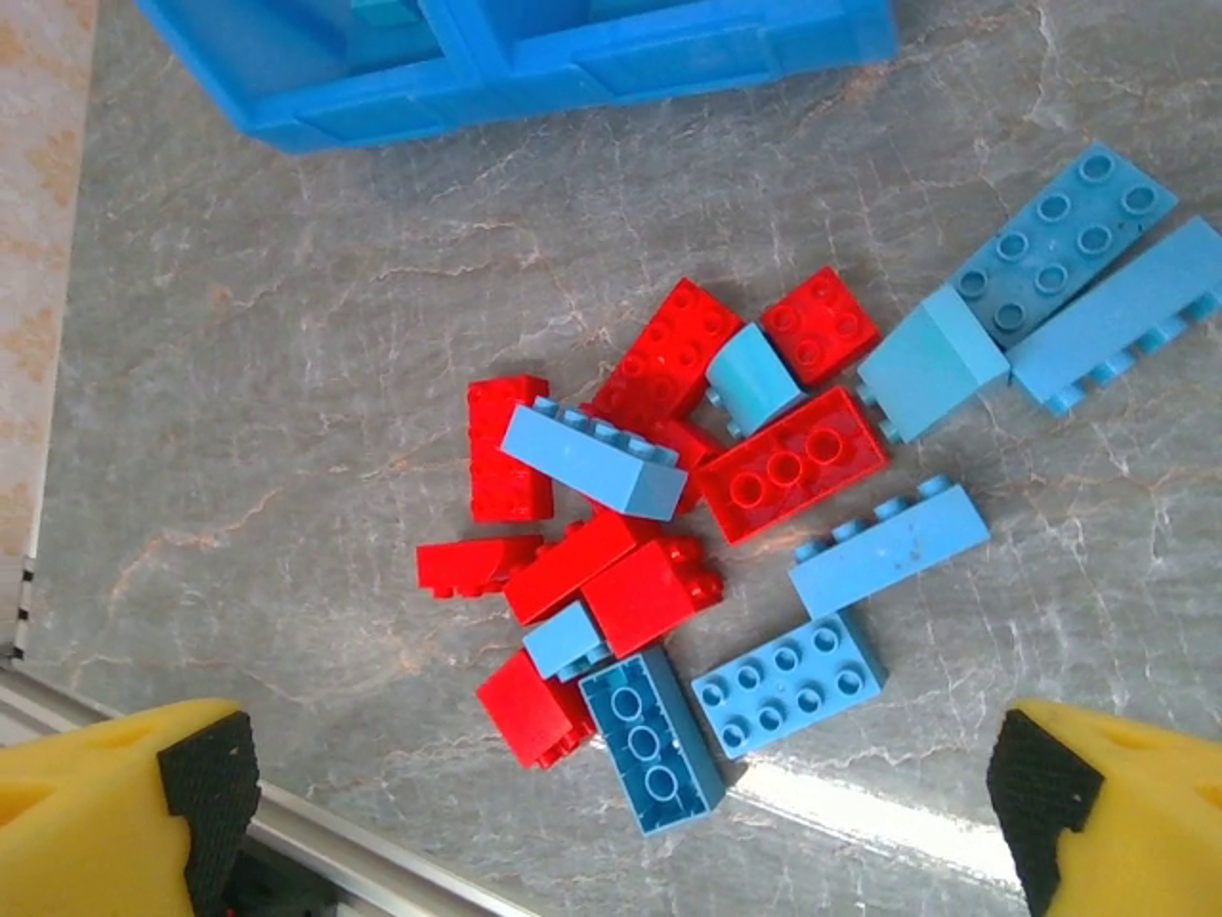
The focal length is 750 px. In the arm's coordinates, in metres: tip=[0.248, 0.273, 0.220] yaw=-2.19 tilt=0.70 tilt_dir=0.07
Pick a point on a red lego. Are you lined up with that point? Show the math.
Red lego: at (821, 447)
Where the gripper would land if lowered vertically: (868, 593)
Gap right in the picture ~ -0.018 m
Gap up in the picture ~ 0.049 m
Picture right, in the arm's axes = (cos(yaw), sin(yaw)) = (cos(-2.19), sin(-2.19)) = (-0.580, -0.814)
Picture up, in the arm's axes = (-sin(yaw), cos(yaw)) = (0.814, -0.580)
Move = gap right * picture right + gap up * picture up = -0.018 * (-0.580, -0.814) + 0.049 * (0.814, -0.580) = (0.050, -0.014) m
New position = tip + move = (0.248, 0.273) + (0.050, -0.014) = (0.298, 0.259) m
Length of the move = sqrt(0.050**2 + (-0.014)**2) = 0.052 m
Lined up (within 0.02 m)? 0.052 >= 0.02, so no
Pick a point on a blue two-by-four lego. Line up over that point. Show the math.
Blue two-by-four lego: at (913, 535)
Where the gripper would land if lowered vertically: (868, 593)
Gap right in the picture ~ 0.014 m
Gap up in the picture ~ 0.018 m
Picture right, in the arm's axes = (cos(yaw), sin(yaw)) = (cos(-2.19), sin(-2.19)) = (-0.580, -0.814)
Picture up, in the arm's axes = (-sin(yaw), cos(yaw)) = (0.814, -0.580)
Move = gap right * picture right + gap up * picture up = 0.014 * (-0.580, -0.814) + 0.018 * (0.814, -0.580) = (0.007, -0.022) m
New position = tip + move = (0.248, 0.273) + (0.007, -0.022) = (0.255, 0.251) m
Length of the move = sqrt(0.007**2 + (-0.022)**2) = 0.023 m
Already lined up (within 0.02 m)? 0.023 >= 0.02, so no
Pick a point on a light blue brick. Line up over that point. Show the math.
Light blue brick: at (673, 782)
Where the gripper would land if lowered vertically: (868, 593)
Gap right in the picture ~ -0.079 m
Gap up in the picture ~ -0.079 m
Picture right, in the arm's axes = (cos(yaw), sin(yaw)) = (cos(-2.19), sin(-2.19)) = (-0.580, -0.814)
Picture up, in the arm's axes = (-sin(yaw), cos(yaw)) = (0.814, -0.580)
Move = gap right * picture right + gap up * picture up = -0.079 * (-0.580, -0.814) + (-0.079) * (0.814, -0.580) = (-0.018, 0.110) m
New position = tip + move = (0.248, 0.273) + (-0.018, 0.110) = (0.230, 0.383) m
Length of the move = sqrt((-0.018)**2 + 0.110**2) = 0.111 m
Already lined up (within 0.02 m)? 0.111 >= 0.02, so no
